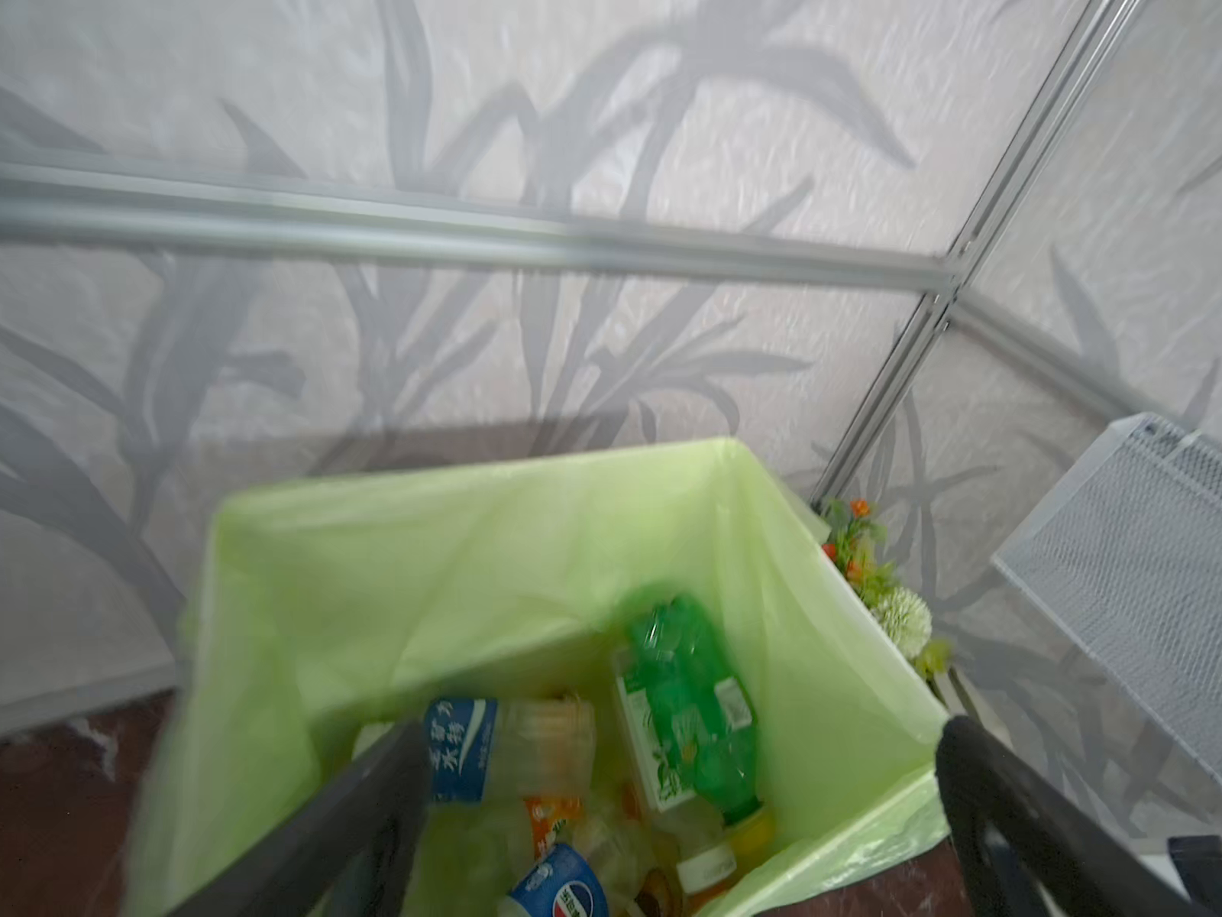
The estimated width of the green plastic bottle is 0.07 meters.
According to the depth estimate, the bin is 0.29 meters from the camera.
